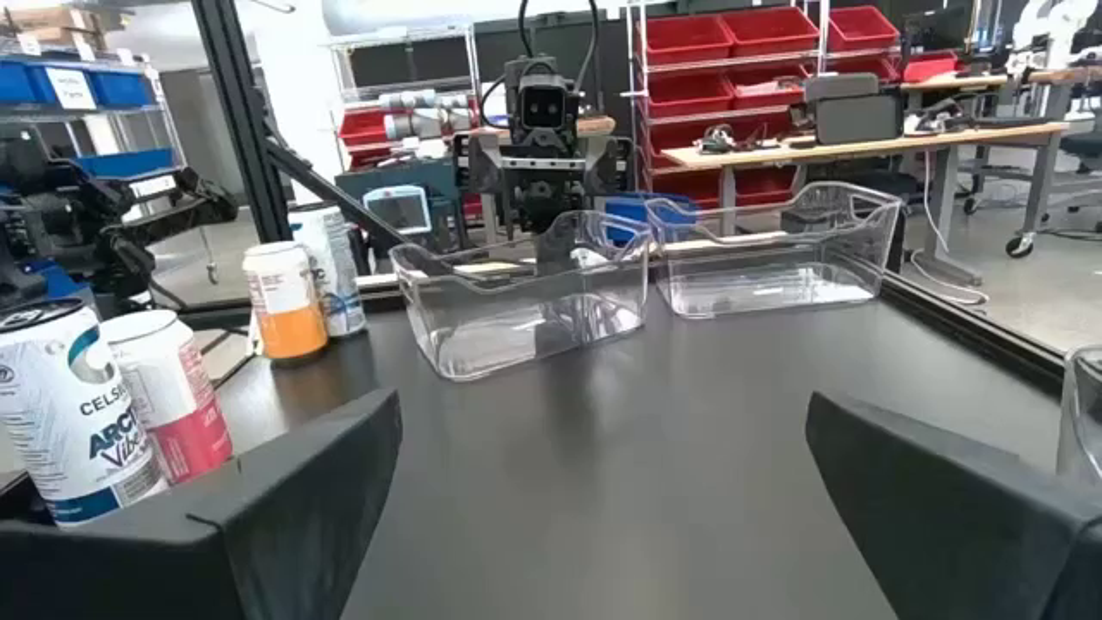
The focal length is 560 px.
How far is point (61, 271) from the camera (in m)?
0.732
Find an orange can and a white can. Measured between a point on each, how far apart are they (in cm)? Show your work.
Orange can: at (278, 260), depth ≈ 57.7 cm
White can: at (81, 445), depth ≈ 32.0 cm
Difference across the image ≈ 13.1 cm
Depth difference = 57.7 - 32.0 = 25.7 cm
Total distance = sqrt(difference across the image^2 + depth difference^2) = sqrt(13.1^2 + 25.7^2) = 28.8 cm
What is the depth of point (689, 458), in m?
0.379
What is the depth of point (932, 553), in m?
0.077
